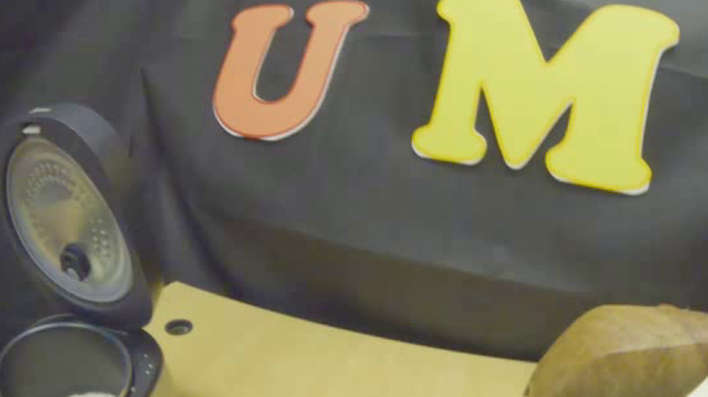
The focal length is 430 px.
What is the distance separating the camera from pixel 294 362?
0.642 m

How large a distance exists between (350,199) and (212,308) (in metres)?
0.403

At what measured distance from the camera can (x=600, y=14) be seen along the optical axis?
495 mm

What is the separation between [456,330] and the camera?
65.5cm

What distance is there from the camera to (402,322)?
2.289ft

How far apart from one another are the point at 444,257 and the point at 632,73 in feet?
1.386

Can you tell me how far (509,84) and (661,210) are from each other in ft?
1.005

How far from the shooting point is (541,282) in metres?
0.567

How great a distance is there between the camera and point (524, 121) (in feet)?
1.850

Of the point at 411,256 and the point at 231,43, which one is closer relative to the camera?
the point at 411,256

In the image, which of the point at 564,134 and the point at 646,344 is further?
the point at 564,134

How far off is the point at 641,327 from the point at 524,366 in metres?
0.663

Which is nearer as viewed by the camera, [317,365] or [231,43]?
[317,365]

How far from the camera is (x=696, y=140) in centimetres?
43.0

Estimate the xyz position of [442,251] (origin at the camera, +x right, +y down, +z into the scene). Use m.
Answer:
(0.135, 0.092, 0.636)

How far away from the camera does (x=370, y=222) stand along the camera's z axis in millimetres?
688

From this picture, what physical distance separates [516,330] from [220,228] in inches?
24.22

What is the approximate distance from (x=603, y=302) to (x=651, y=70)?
0.405 metres

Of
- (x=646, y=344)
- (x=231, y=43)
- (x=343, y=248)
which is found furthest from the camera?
(x=231, y=43)

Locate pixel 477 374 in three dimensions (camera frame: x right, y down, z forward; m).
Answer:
(0.179, 0.319, 0.602)

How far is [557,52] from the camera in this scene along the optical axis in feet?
1.752

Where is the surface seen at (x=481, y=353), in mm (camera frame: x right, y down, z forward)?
(201, 298, 647)

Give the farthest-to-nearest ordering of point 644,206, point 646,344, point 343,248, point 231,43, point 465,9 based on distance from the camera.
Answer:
point 231,43 → point 343,248 → point 465,9 → point 644,206 → point 646,344
